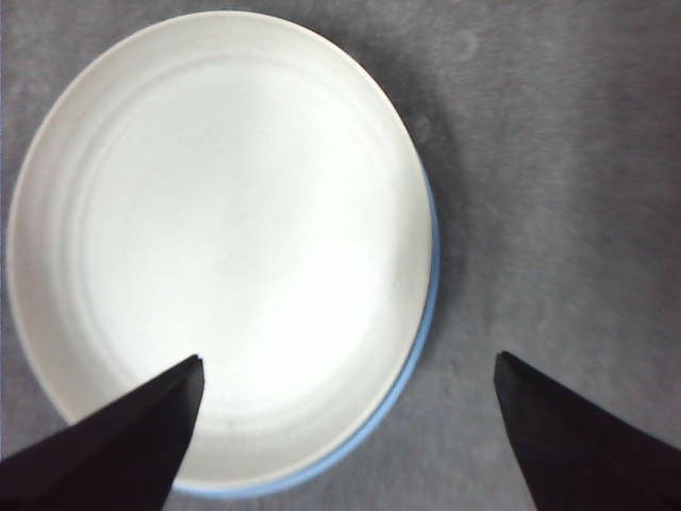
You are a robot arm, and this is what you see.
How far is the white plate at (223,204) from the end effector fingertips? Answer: 145 mm.
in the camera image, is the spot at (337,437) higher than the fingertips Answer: No.
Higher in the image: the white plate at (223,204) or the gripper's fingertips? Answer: The white plate at (223,204).
